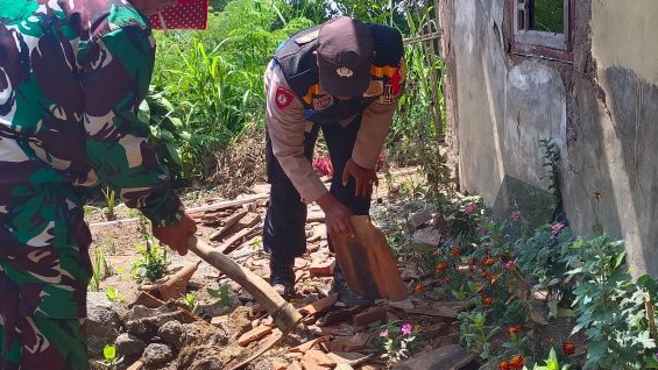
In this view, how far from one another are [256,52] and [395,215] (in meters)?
4.57

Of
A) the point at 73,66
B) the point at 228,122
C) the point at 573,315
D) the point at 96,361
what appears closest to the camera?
the point at 73,66

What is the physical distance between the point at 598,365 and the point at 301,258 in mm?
2941

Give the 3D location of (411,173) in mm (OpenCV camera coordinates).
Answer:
(709, -96, 6658)

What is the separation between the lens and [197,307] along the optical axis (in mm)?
4453

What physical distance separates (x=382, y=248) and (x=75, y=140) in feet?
6.35

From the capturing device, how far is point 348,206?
4369 millimetres

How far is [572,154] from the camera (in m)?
3.79

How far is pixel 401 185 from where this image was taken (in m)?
6.10

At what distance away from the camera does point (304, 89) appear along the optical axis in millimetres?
3963

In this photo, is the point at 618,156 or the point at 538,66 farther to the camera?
the point at 538,66

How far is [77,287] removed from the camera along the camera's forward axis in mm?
2736

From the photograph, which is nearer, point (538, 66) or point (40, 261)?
point (40, 261)

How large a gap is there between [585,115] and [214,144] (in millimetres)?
4881

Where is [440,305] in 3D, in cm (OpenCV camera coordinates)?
(58, 62, 407)

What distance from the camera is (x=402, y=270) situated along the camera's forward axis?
4756 mm

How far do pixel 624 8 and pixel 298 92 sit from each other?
1.65 m

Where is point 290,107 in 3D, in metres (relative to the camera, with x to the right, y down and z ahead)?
(-0.20, -0.40, 4.05)

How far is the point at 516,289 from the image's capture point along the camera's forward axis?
3341 millimetres

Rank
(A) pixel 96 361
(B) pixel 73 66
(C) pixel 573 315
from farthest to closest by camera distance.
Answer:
(A) pixel 96 361
(C) pixel 573 315
(B) pixel 73 66

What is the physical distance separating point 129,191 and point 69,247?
279mm

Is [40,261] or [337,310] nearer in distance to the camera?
[40,261]

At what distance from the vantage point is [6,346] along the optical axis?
268cm
